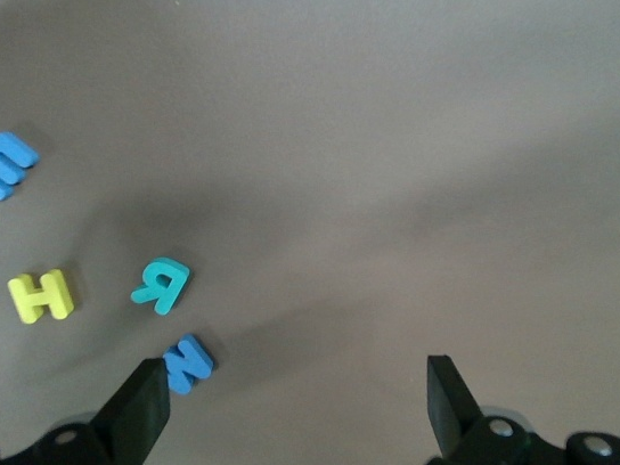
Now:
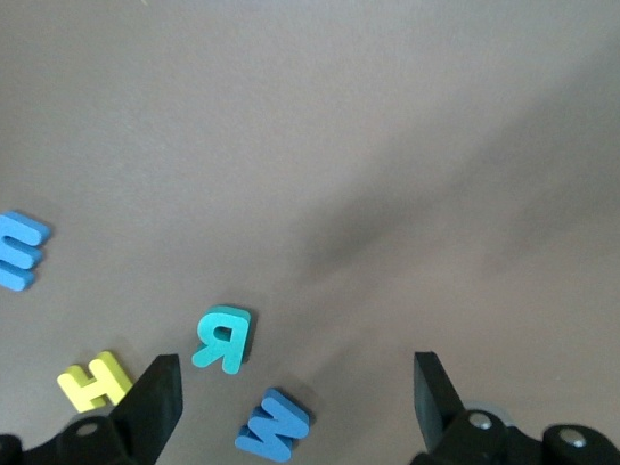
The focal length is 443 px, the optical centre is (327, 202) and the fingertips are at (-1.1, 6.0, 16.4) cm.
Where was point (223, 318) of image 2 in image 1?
[167, 268]
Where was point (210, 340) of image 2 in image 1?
[151, 283]
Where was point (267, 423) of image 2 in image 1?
[178, 360]
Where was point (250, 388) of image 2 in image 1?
[171, 329]
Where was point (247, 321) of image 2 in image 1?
[186, 276]
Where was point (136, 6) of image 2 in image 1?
[164, 2]
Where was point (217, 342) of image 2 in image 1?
[157, 286]
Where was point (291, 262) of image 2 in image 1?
[240, 235]
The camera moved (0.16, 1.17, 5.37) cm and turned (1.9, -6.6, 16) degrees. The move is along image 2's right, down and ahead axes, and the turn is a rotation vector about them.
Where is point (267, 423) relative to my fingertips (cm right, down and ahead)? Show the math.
Same point in image 1: (178, 360)
Lens distortion: small
Without the rotation = (178, 360) rotated by (-1.9, 6.6, -16) degrees = (281, 400)
Disparity in y = 400 - 423 = -23 px
Pixels from centre = 400 - 202 = 198 px
Depth = (focal length * move down - pixels from centre * move ahead) / disparity = (443 * 1.17 - 198 * 5.37) / (-23) = (518.31 - 1063.26) / (-23) = -544.95 / (-23) = 23.7 cm
Right of the camera = (x - centre x) * depth / focal length = (267 - 327) * 23.7 / 443 = -3.2 cm
Down from the camera = (y - centre y) * depth / focal length = (423 - 202) * 23.7 / 443 = 11.8 cm
From the fingertips = (right, down, depth) - fingertips = (-3.2, 11.8, 23.7) - (-1.1, 6.0, 16.4) = (-2.1, 5.8, 7.3) cm
Between the fingers? no
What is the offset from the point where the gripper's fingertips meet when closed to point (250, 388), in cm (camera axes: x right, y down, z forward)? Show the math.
Same point in image 1: (171, 329)
Lens distortion: small
Without the rotation = (171, 329) rotated by (-1.9, 6.6, -16) degrees = (266, 372)
Disparity in x = 266 - 250 = 16 px
Pixels from centre = 266 - 327 = -61 px
Depth = (focal length * move right - pixels from centre * move ahead) / disparity = (443 * 0.16 - (-61) * 5.37) / 16 = (70.88 - (-327.57)) / 16 = 398.45 / 16 = 24.9 cm
Right of the camera = (x - centre x) * depth / focal length = (250 - 327) * 24.9 / 443 = -4.3 cm
Down from the camera = (y - centre y) * depth / focal length = (388 - 202) * 24.9 / 443 = 10.5 cm
From the fingertips = (right, down, depth) - fingertips = (-4.3, 10.5, 24.9) - (-1.1, 6.0, 16.4) = (-3.2, 4.5, 8.5) cm
Between the fingers? no
